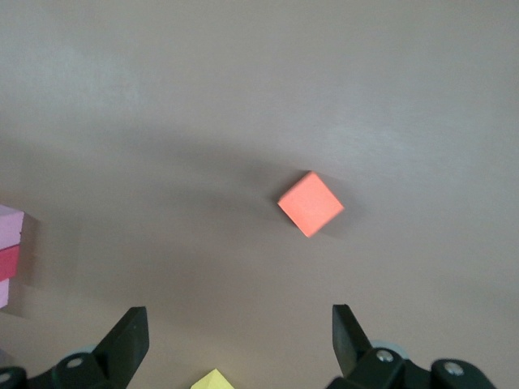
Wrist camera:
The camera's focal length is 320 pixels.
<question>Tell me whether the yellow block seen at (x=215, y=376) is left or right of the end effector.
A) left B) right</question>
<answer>A</answer>
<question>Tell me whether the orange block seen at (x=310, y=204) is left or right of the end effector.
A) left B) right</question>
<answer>B</answer>
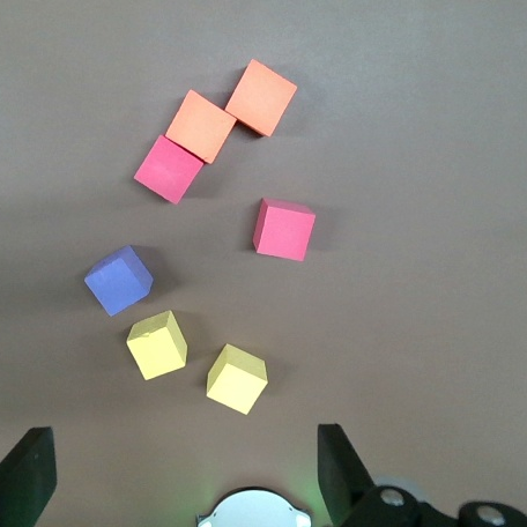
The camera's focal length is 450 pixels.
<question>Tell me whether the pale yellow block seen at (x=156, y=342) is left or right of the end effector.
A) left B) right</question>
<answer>A</answer>
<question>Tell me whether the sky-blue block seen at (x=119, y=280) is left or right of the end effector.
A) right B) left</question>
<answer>B</answer>
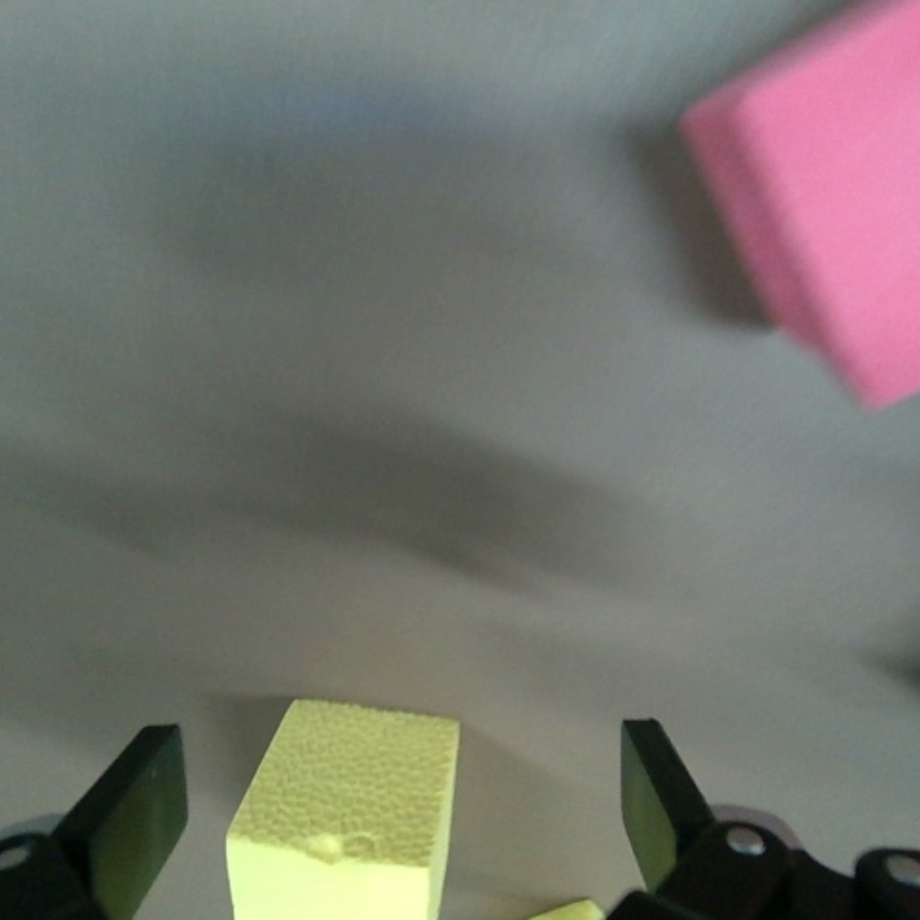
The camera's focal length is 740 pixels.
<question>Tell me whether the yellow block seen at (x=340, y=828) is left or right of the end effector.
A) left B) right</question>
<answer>A</answer>
